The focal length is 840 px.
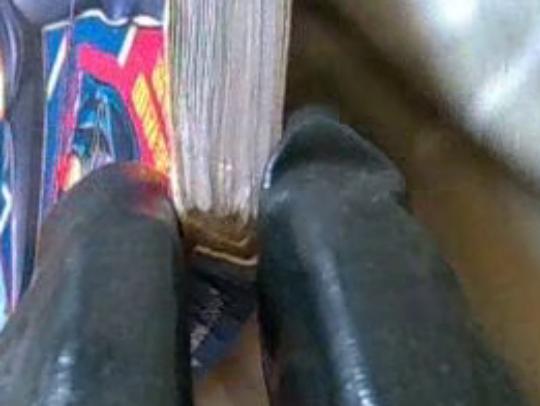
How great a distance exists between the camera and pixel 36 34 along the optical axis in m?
0.17

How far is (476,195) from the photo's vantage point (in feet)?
0.32

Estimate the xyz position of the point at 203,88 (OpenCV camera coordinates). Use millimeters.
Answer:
(-8, -12, 93)

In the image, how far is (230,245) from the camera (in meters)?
0.09

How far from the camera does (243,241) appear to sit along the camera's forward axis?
0.09 metres

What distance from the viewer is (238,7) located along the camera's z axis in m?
0.10

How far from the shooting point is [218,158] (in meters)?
0.09

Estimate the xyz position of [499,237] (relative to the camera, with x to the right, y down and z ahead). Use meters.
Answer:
(0.026, 0.004, 0.098)

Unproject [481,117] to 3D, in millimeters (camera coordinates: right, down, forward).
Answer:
(23, -9, 95)

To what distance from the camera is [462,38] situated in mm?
96

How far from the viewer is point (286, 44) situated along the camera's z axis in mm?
98

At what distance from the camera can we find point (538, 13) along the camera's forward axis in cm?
9.1
